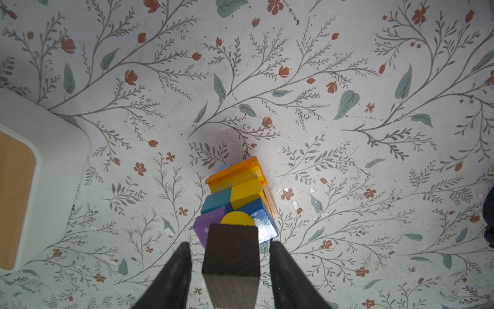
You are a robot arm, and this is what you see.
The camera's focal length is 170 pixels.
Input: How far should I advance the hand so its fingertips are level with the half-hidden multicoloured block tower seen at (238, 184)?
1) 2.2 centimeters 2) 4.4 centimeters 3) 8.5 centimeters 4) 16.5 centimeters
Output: 3)
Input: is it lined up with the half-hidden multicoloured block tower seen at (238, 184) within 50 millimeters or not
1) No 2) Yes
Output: 2)
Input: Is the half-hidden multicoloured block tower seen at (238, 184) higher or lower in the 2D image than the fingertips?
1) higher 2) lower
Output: 1)
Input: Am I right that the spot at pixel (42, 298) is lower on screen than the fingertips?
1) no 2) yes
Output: 2)
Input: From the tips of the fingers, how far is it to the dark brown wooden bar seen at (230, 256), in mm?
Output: 3 millimeters
